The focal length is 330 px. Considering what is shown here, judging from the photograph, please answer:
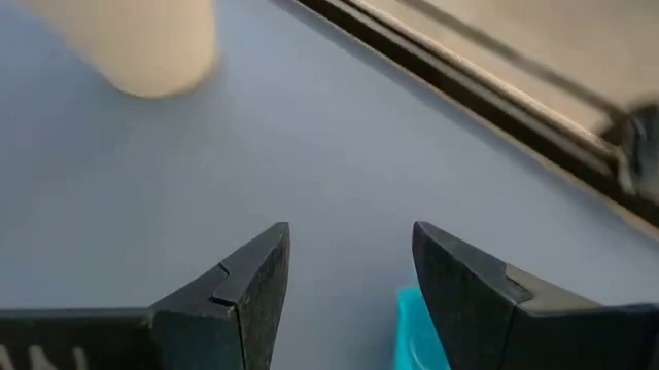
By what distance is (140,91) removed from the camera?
0.843 feet

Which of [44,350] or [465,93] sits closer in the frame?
[44,350]

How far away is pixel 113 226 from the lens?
22.5cm

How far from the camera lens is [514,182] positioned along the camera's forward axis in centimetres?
23.8

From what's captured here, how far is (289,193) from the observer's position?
9.26 inches

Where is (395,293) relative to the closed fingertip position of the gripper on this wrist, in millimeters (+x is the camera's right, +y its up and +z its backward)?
(31, -48, -97)

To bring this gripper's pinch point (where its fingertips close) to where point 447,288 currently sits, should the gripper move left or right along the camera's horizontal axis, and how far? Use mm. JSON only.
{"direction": "right", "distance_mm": 19}

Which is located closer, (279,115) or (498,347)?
(498,347)

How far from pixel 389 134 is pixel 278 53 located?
0.403 ft

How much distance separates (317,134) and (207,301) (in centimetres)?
20.6

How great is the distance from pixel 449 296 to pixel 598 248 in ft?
0.654

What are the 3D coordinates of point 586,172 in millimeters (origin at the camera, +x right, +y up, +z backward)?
(182, 10, -234)

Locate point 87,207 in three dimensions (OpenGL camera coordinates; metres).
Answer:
(-0.169, -0.015, -0.231)

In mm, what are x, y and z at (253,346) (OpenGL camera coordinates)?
(-15, -33, -68)

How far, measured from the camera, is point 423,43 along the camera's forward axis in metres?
0.291

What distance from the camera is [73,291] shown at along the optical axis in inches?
8.16

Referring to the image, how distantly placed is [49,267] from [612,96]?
43.1 cm

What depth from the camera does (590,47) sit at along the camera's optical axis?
293mm

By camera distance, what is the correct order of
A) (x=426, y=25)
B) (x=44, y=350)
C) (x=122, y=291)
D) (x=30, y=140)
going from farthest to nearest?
1. (x=426, y=25)
2. (x=30, y=140)
3. (x=122, y=291)
4. (x=44, y=350)

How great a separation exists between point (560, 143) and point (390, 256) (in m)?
0.159

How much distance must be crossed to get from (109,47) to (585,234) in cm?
33.1

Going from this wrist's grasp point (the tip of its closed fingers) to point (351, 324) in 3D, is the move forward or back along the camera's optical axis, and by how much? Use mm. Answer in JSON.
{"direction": "forward", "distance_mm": 90}

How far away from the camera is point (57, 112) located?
265 millimetres

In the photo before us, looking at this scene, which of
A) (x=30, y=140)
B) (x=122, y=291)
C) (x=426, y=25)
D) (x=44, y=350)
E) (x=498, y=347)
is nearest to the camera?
(x=44, y=350)

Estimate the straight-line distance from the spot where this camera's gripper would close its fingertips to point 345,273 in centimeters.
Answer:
10.9

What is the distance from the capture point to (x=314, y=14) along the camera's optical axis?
1.019ft

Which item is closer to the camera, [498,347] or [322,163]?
[498,347]
